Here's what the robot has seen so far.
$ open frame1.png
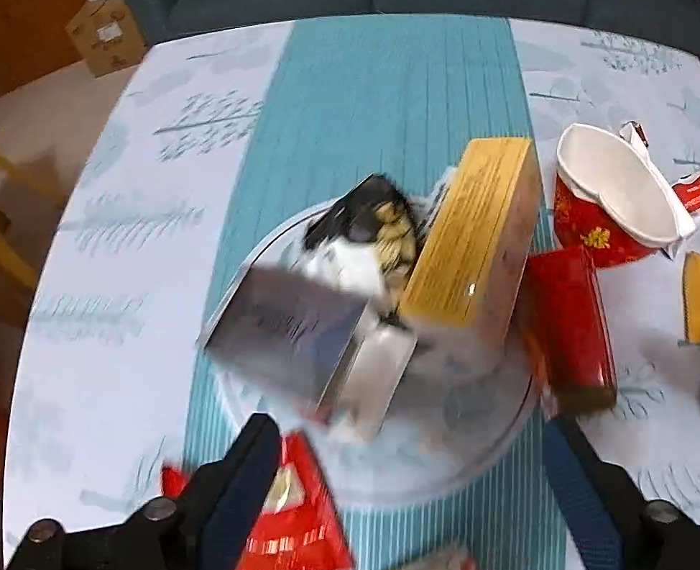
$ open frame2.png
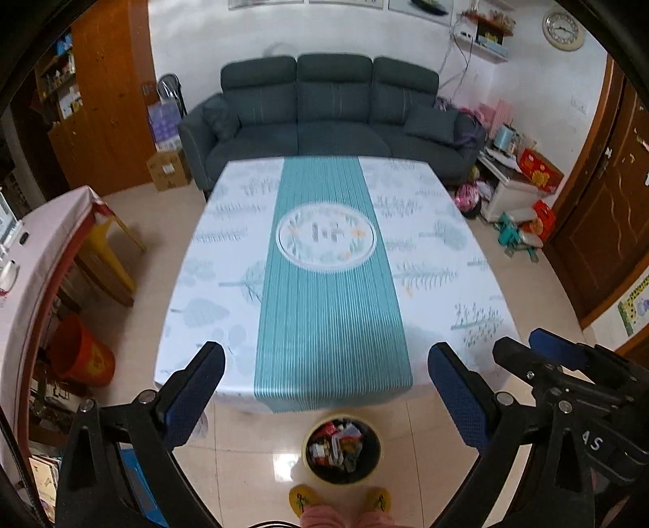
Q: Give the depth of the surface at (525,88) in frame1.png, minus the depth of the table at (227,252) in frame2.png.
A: -13.2 centimeters
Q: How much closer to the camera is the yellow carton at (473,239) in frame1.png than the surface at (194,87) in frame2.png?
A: 129.4 centimeters
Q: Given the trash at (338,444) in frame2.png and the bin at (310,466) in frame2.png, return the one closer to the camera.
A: The bin
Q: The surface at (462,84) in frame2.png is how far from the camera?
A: 156.5 centimeters
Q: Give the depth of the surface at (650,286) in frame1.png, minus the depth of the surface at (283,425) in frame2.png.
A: -58.2 centimeters
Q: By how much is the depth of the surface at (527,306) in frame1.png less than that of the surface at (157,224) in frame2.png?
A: 127.7 centimeters
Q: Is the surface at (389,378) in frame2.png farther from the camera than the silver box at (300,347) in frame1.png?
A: Yes
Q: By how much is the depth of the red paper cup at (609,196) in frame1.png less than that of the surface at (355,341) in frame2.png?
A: 16.4 centimeters
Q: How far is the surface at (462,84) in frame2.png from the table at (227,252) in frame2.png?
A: 255.9 centimeters
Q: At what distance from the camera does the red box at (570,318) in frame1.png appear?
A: 21.2 centimeters
